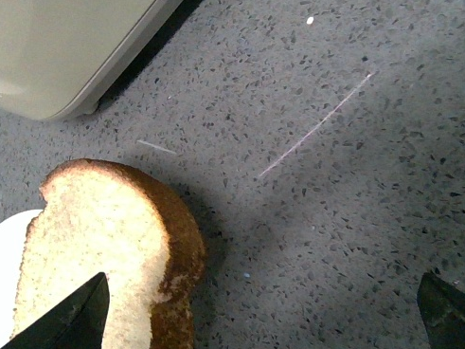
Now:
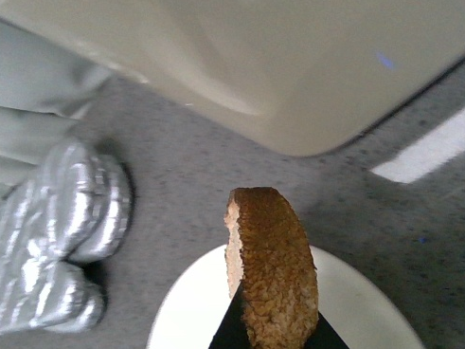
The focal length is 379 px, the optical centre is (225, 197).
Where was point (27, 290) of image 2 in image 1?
out of view
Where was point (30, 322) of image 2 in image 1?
out of view
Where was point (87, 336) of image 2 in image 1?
out of view
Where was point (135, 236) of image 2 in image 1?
out of view
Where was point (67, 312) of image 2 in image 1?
out of view
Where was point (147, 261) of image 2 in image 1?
out of view
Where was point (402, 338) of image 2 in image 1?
hidden
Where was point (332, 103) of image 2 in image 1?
[26, 55]
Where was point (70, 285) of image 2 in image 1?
out of view
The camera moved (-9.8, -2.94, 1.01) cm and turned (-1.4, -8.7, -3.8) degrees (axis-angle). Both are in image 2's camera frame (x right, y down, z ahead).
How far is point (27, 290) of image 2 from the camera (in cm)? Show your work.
Match in image 1: out of view, so can't triangulate
Depth by eye ≈ 35.1 cm
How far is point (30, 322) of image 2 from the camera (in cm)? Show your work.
Match in image 1: out of view, so can't triangulate
Depth by eye ≈ 33.6 cm
